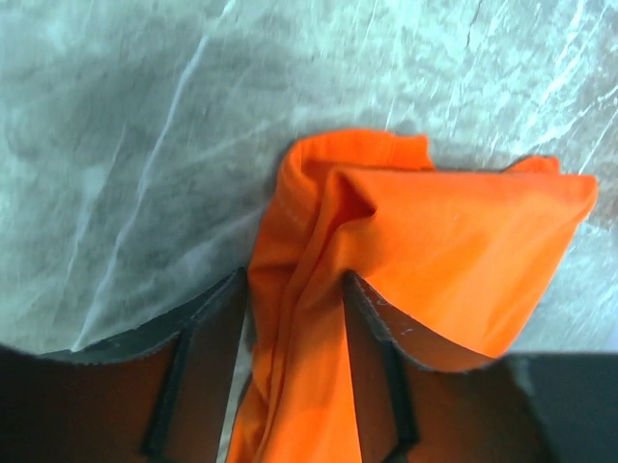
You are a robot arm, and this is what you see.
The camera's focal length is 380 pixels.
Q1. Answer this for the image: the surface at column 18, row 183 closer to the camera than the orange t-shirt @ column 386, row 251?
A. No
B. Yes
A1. B. Yes

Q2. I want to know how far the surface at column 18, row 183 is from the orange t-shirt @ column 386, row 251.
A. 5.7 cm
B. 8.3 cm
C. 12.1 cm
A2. C. 12.1 cm

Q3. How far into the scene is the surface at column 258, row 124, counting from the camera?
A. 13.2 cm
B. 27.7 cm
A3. A. 13.2 cm

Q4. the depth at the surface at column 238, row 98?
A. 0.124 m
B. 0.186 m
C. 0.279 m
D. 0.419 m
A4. A. 0.124 m

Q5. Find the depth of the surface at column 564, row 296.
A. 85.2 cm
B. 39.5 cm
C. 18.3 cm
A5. B. 39.5 cm

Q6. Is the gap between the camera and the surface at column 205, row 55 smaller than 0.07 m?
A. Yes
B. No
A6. B. No

